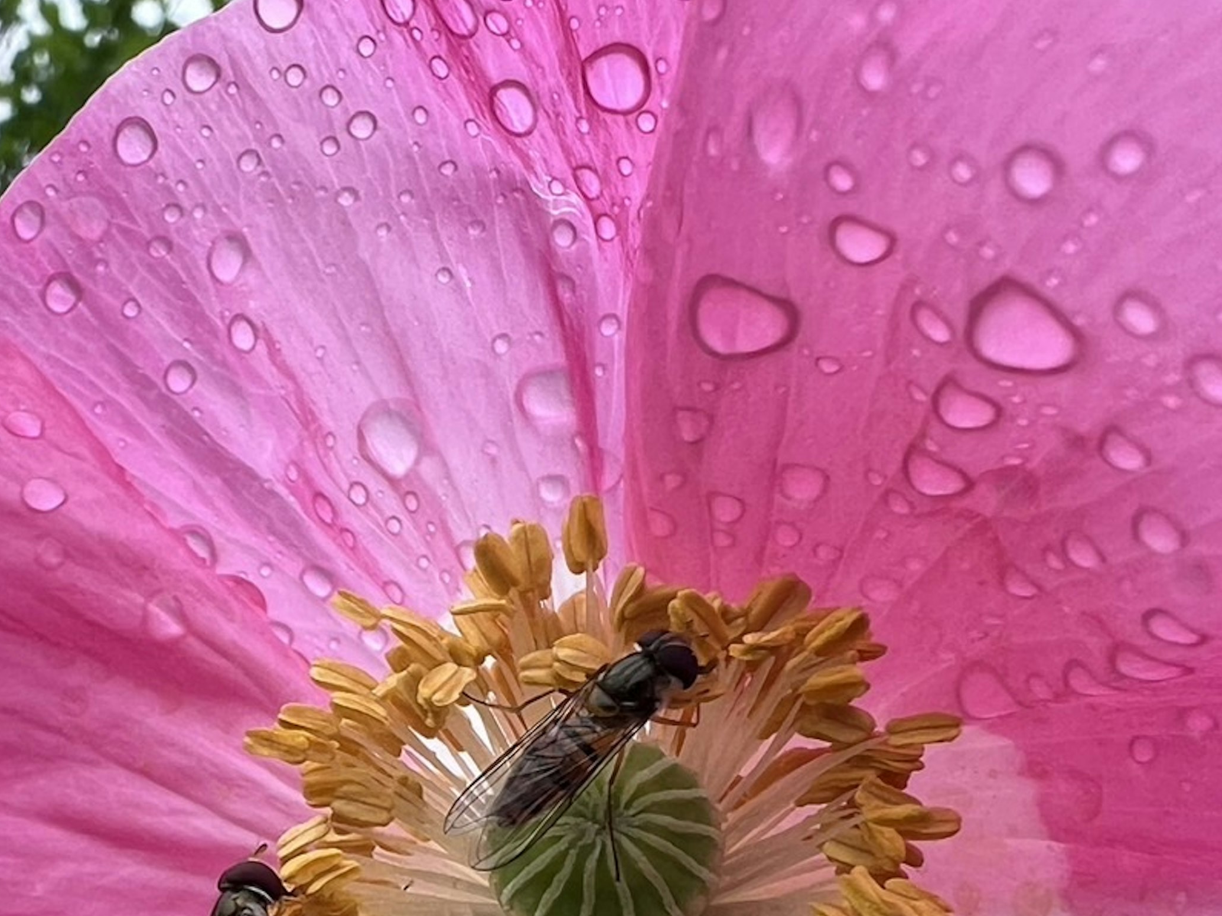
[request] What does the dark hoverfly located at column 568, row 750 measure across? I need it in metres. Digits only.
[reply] 0.004
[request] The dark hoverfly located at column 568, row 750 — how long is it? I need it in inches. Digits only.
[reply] 0.6
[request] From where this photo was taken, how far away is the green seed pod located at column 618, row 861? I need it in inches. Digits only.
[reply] 5.5
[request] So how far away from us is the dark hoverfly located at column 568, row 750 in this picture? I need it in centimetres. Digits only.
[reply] 13.1
